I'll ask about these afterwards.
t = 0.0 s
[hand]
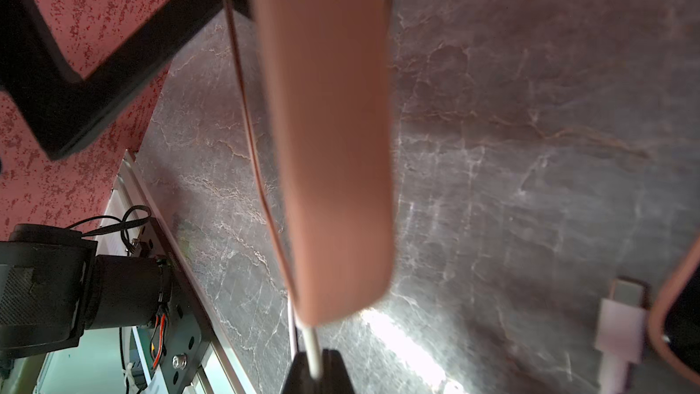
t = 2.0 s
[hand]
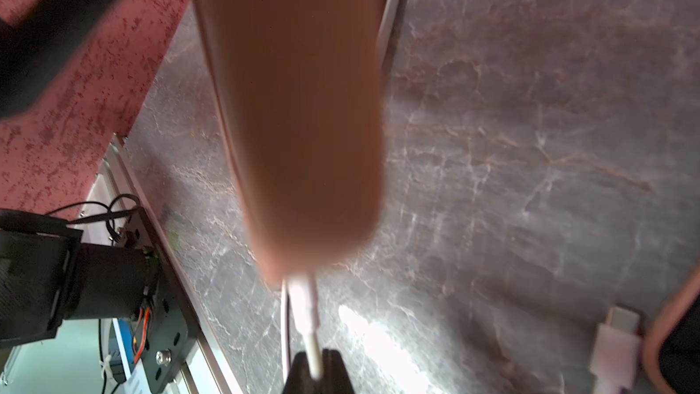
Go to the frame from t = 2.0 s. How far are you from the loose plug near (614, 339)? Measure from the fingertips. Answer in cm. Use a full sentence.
The gap between the jaw tips and the loose plug near (614, 339) is about 10.4 cm.
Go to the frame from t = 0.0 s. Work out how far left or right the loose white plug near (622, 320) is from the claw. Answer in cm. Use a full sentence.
Measured left/right from the fingertips, the loose white plug near (622, 320) sits 10.1 cm to the right.
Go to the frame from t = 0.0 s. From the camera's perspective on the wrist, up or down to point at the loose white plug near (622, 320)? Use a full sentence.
For pointing at the loose white plug near (622, 320), the required shift in the wrist image is up.
